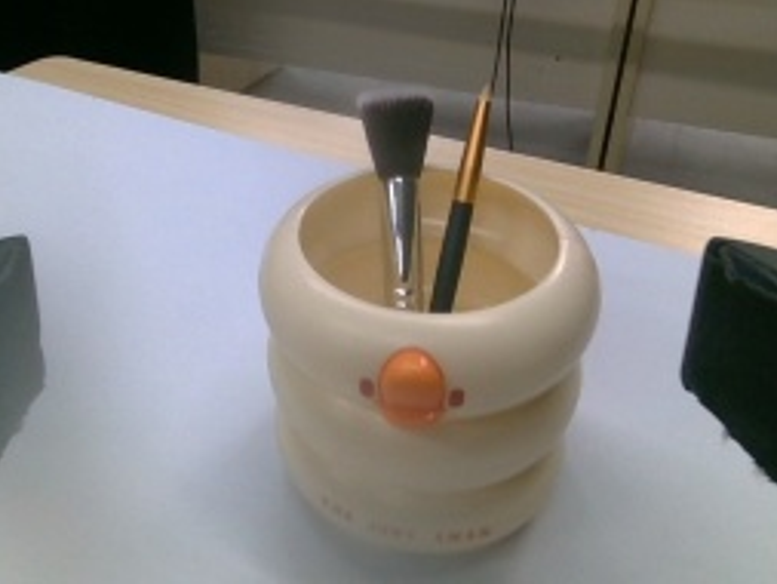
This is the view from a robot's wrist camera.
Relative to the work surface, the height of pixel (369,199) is 9.0 cm.
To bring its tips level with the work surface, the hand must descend 14.8 cm.
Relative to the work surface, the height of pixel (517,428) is 5.9 cm.
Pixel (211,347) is 0.0 cm above the work surface.
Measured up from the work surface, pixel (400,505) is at 2.9 cm.
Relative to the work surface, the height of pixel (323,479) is 2.4 cm.
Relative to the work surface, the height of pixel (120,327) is 0.0 cm.
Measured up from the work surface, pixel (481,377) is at 8.6 cm.
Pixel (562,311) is 9.3 cm above the work surface.
